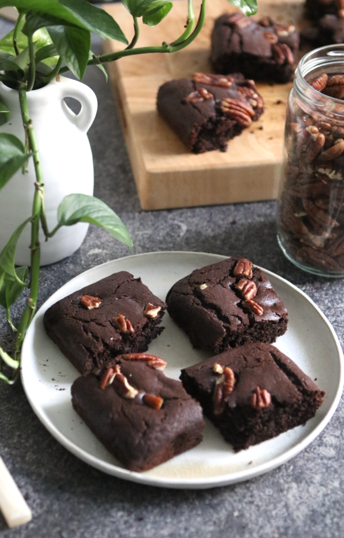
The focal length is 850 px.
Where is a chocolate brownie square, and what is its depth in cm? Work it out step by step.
Position in the image: (253, 393)
Edge pixels: (182, 381), (320, 403)
Size in pixels = sqrt((320 - 182)**2 + (403 - 381)**2) = 140 px
Real size ~ 8.4 cm
Distance from the camera = focal length * real size / size in pixels = 850 * 8.4 / 140 = 51.0 cm
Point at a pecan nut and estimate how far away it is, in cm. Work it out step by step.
Position in the image: (223, 389)
Edge pixels: (216, 414), (228, 366)
Size in pixels = sqrt((228 - 216)**2 + (414 - 366)**2) = 49 px
Real size ~ 2.9 cm
Distance from the camera = focal length * real size / size in pixels = 850 * 2.9 / 49 = 50.3 cm
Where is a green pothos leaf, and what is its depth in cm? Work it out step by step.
Position in the image: (92, 215)
Edge pixels: (60, 202), (130, 238)
Size in pixels = sqrt((130 - 60)**2 + (238 - 202)**2) = 79 px
Real size ~ 4.4 cm
Distance from the camera = focal length * real size / size in pixels = 850 * 4.4 / 79 = 47.3 cm
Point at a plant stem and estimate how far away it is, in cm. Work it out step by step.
Position in the image: (34, 225)
Edge pixels: (19, 358), (23, 83)
Size in pixels = sqrt((23 - 19)**2 + (358 - 83)**2) = 275 px
Real size ~ 16.2 cm
Distance from the camera = focal length * real size / size in pixels = 850 * 16.2 / 275 = 50.1 cm
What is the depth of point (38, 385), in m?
0.530
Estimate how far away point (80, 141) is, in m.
0.592
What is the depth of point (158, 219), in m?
0.697
